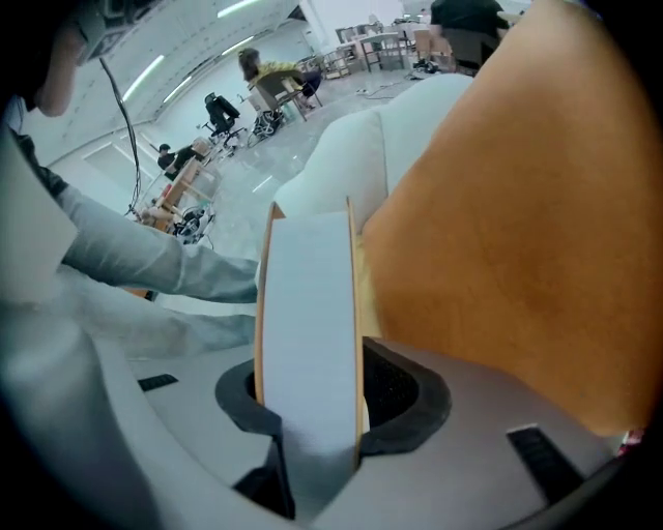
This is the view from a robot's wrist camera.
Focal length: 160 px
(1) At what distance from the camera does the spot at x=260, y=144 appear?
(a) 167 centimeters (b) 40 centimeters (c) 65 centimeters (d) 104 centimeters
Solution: (a) 167 centimeters
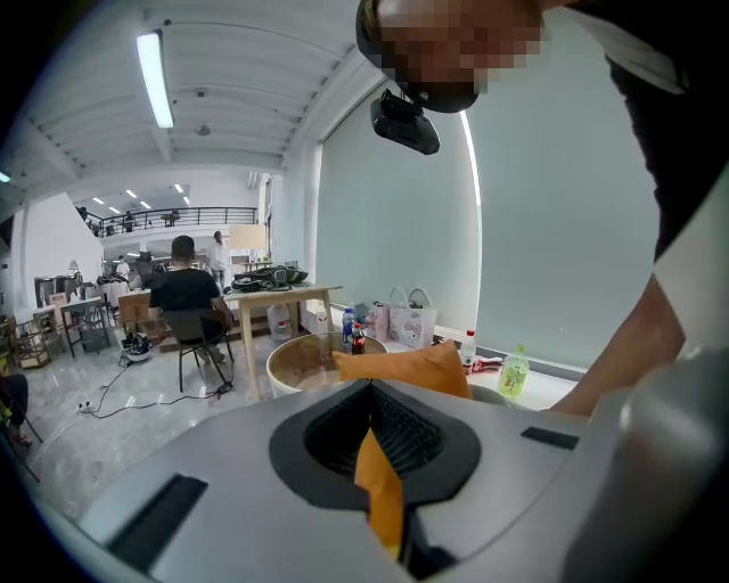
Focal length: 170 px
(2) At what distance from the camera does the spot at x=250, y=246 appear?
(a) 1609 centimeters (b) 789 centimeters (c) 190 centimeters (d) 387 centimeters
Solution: (d) 387 centimeters
